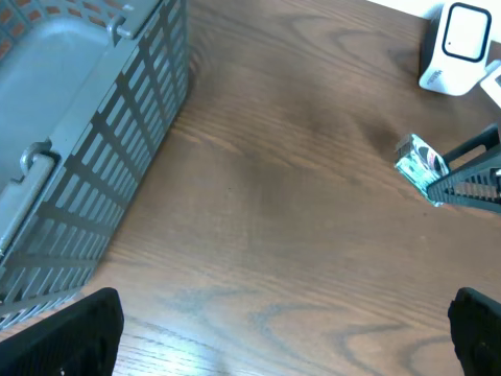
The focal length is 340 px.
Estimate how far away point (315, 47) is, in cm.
57.7
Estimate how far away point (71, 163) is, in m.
0.248
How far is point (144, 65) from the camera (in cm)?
29.9
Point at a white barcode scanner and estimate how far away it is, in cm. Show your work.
Pixel: (455, 45)
Endpoints: (423, 43), (487, 54)
Size in pixels = √((487 − 423)² + (54 − 43)²) = 65 px
Actual size ≈ 10.1 cm
Depth = focal length × actual size / size in pixels = 340 × 10.1 / 65 = 52.8 cm
